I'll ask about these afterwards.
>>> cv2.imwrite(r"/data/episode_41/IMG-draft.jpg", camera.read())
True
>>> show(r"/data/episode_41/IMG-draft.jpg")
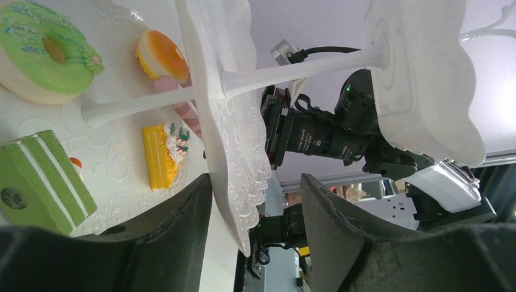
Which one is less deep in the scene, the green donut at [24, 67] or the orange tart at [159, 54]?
green donut

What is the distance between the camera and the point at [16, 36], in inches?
6.4

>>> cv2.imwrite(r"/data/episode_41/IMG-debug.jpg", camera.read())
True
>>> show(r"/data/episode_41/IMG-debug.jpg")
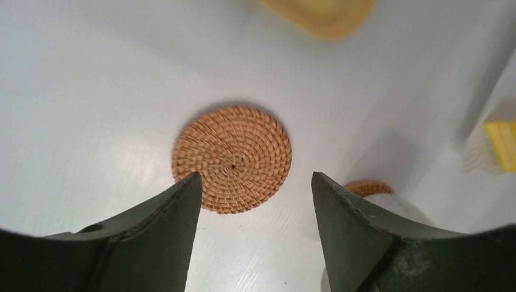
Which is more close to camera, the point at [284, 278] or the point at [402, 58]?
point at [402, 58]

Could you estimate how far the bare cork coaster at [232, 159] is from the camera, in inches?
9.3

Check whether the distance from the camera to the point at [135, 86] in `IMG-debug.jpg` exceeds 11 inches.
No.

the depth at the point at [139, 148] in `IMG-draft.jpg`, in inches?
11.4

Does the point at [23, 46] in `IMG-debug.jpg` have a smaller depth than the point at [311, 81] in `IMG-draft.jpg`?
Yes.

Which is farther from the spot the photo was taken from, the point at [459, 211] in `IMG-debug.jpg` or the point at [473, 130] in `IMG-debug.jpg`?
point at [459, 211] in `IMG-debug.jpg`

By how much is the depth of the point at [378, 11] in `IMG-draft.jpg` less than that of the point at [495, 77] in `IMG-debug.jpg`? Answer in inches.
3.3

